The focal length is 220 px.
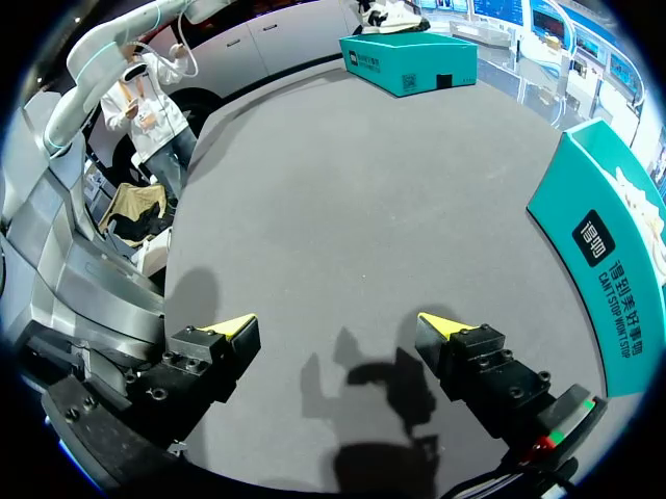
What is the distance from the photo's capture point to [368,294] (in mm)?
240

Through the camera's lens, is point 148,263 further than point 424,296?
Yes

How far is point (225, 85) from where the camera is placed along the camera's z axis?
5.883 ft

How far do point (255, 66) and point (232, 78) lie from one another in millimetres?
289

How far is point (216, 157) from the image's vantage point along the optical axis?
51.3 cm

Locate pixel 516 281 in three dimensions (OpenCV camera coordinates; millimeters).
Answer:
(217, 49, 194)

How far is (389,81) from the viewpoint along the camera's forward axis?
0.443 metres

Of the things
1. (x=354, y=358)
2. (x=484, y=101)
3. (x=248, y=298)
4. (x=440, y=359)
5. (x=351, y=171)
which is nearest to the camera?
(x=440, y=359)

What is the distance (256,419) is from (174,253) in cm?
35.0

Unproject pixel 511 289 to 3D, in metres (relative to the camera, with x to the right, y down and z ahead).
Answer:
(0.206, 0.058, 0.192)

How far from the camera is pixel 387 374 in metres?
0.189

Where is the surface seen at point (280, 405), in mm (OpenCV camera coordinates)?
(-62, 188, 192)

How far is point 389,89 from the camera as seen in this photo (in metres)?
0.467

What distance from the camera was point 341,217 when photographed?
302mm

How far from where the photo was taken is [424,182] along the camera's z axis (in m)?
0.300

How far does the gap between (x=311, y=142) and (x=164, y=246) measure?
78.9 cm

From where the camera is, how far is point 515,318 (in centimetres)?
17.4

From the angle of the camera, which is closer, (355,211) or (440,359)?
(440,359)

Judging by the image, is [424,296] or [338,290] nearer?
[424,296]

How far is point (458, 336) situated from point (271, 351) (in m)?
0.221

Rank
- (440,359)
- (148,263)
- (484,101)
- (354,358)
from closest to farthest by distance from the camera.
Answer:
(440,359) < (354,358) < (484,101) < (148,263)

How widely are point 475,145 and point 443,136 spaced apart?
0.062m

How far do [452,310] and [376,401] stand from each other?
125mm
